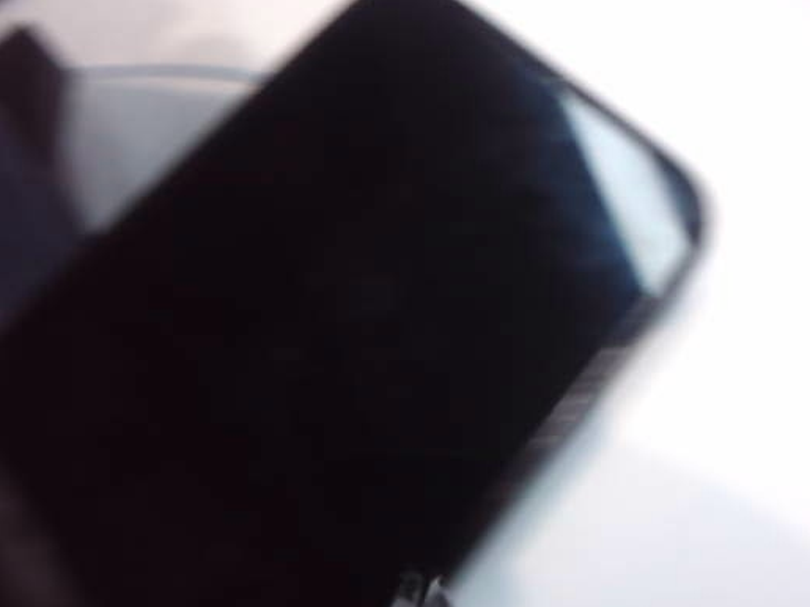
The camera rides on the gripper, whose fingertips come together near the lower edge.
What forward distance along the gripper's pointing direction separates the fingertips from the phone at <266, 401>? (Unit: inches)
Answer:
About 1.2in, forward only.
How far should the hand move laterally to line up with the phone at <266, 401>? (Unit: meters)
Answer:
Roughly 0.028m to the left.
